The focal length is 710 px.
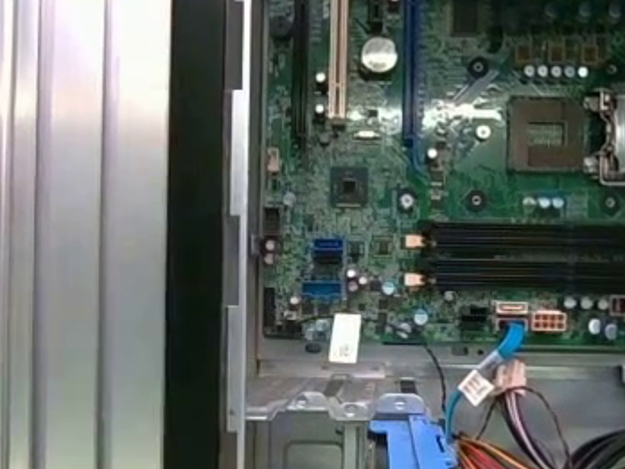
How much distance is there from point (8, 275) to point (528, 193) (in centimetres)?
31.0

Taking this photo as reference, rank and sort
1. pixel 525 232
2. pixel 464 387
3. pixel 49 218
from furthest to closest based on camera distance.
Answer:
pixel 49 218 > pixel 525 232 > pixel 464 387

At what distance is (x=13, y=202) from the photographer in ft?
1.46

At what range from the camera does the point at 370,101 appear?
406 millimetres

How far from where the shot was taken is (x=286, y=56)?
0.41 m

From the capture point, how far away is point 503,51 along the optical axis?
1.315 ft

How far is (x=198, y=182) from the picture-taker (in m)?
0.25

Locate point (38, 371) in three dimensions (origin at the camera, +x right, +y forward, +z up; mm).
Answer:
(-163, 434, -82)

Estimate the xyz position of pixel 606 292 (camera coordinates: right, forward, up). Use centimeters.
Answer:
(16.2, 37.8, -3.1)

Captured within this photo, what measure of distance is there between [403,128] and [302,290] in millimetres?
106

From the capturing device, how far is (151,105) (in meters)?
0.44

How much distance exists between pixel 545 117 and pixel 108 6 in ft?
0.87

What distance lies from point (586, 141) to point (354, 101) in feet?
0.43

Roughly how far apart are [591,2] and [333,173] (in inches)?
6.86

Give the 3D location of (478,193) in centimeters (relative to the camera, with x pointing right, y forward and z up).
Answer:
(9.3, 39.5, 2.3)

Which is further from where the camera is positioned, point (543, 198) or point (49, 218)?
point (49, 218)

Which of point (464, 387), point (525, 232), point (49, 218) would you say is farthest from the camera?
point (49, 218)

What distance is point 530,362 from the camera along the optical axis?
0.39 m

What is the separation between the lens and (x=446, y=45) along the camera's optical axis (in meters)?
0.41

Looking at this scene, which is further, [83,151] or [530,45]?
[83,151]

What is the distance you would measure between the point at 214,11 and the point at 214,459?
154 millimetres

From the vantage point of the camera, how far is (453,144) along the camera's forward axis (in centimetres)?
39.9
